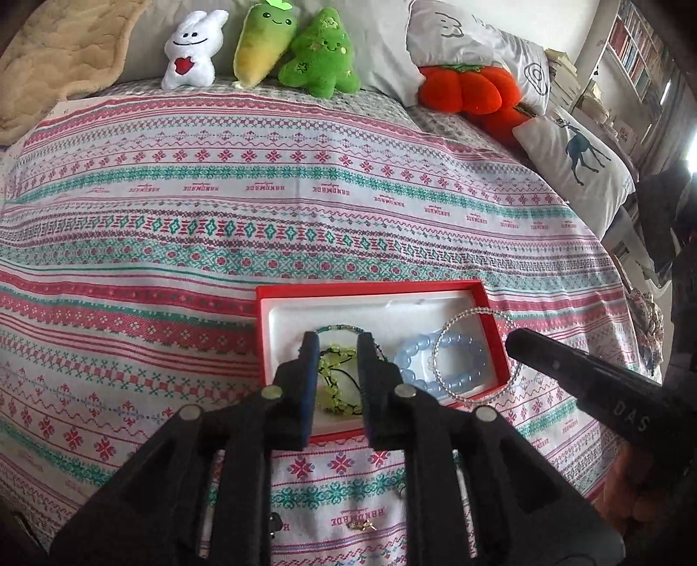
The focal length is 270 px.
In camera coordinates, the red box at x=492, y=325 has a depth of 189 mm.
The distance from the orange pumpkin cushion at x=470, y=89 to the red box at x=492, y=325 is 653 mm.
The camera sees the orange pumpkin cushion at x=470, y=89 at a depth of 511 mm.
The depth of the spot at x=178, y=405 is 139 mm.
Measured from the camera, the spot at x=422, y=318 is 193 mm away.
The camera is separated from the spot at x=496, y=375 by 175 mm.
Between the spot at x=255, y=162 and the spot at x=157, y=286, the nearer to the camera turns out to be the spot at x=157, y=286.
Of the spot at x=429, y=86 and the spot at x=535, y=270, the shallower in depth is the spot at x=535, y=270.
